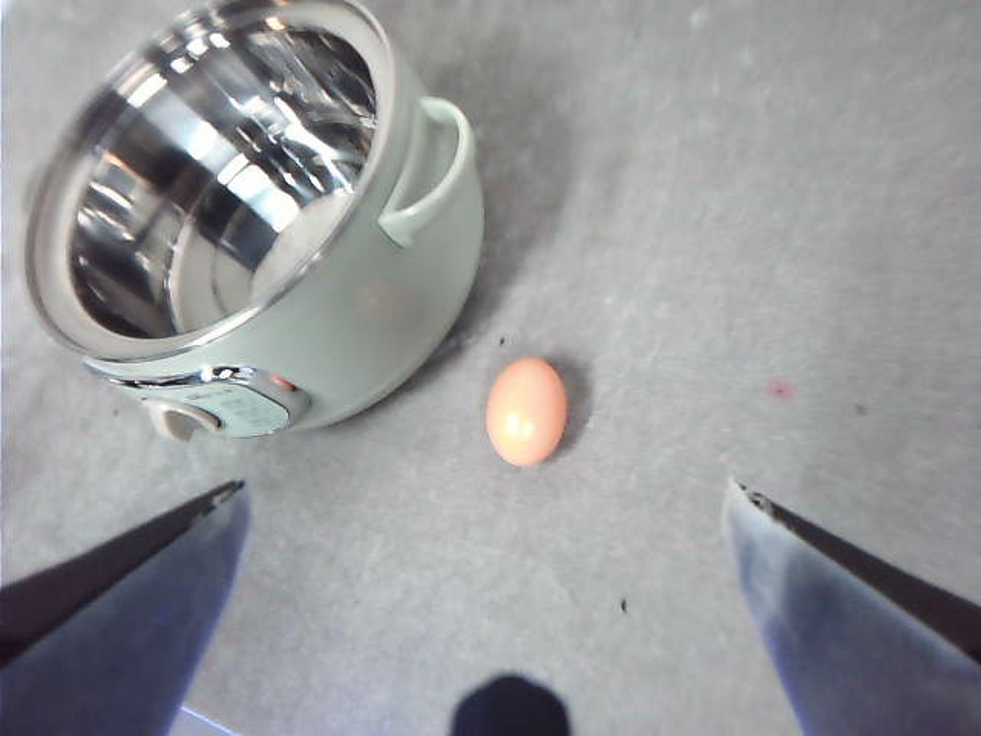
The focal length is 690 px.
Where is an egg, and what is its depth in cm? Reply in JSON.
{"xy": [529, 411], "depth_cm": 35.7}
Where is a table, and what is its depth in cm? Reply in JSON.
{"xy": [736, 230], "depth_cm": 39.4}
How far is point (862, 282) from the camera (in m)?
0.359
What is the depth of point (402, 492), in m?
0.405
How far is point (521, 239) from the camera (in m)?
0.443
